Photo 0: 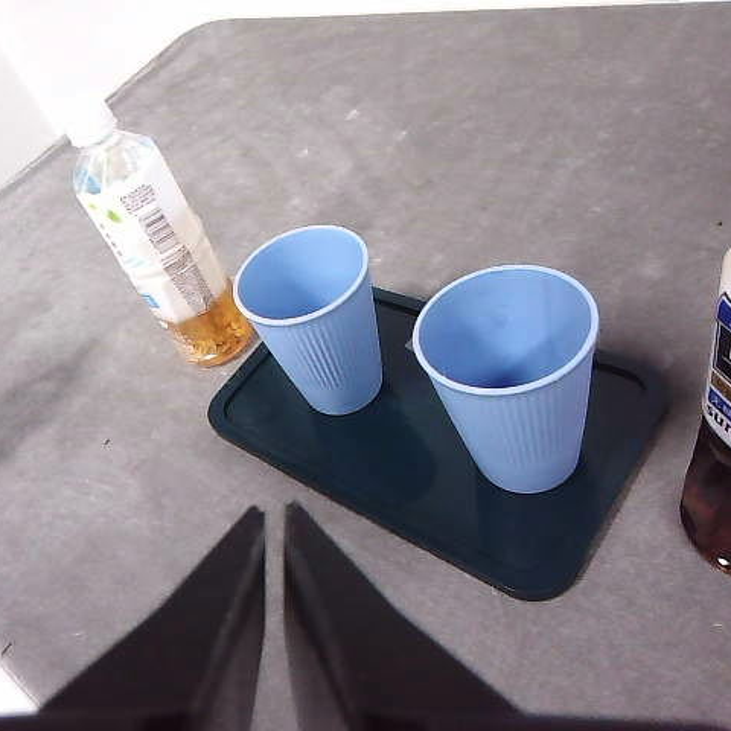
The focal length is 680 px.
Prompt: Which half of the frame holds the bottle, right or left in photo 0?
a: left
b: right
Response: a

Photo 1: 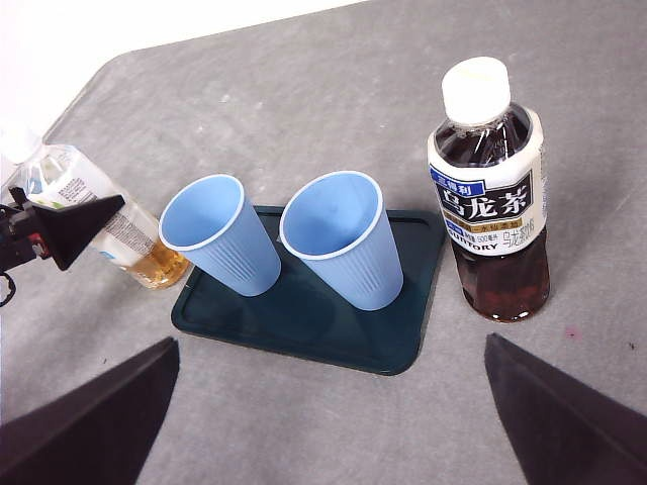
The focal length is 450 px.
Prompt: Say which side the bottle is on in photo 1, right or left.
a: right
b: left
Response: a

